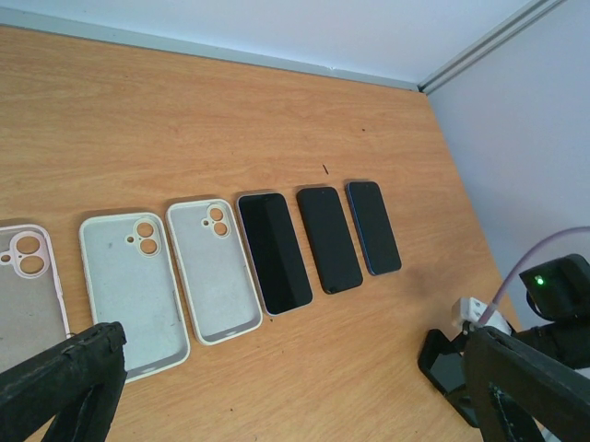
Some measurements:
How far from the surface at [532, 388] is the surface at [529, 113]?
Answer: 0.792 m
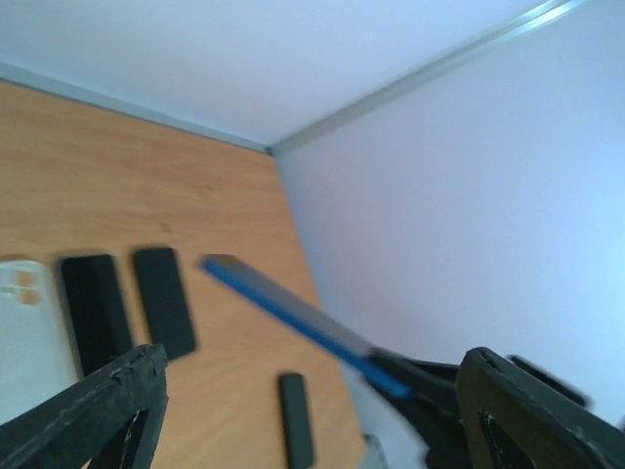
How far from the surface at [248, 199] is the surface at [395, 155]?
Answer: 0.331 m
